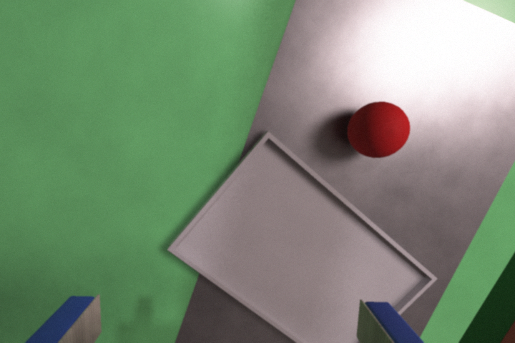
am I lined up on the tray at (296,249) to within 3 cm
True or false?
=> false
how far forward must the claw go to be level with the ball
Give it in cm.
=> 8.9 cm
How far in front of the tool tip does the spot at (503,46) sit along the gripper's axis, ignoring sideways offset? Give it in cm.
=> 13.1 cm
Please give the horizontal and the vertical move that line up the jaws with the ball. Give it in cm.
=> right: 10.3 cm, up: 7.8 cm
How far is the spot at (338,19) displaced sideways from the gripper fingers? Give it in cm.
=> right: 8.3 cm
